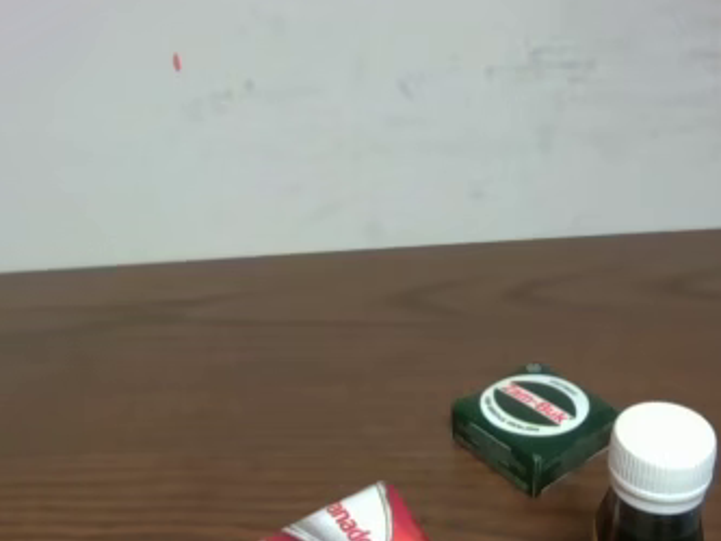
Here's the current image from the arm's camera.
Query: the green box how wide
Round it.
Result: about 6 cm
Query: Edge to edge, how wide is the white ribbed cap? Round it.
Result: about 3 cm
Query: Out of the white ribbed cap and the green box, which one is the farther away?
Result: the green box
